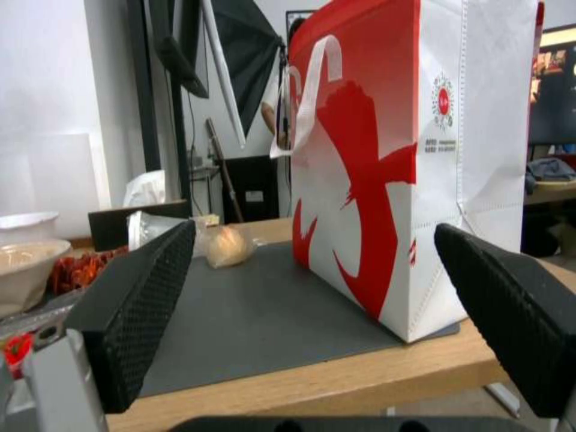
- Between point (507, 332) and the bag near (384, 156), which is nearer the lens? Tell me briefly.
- Point (507, 332) is in front.
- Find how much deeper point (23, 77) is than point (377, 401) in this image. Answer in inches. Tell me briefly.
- Something like 19.2 in.
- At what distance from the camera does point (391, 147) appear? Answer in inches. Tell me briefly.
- Close to 10.9 in.
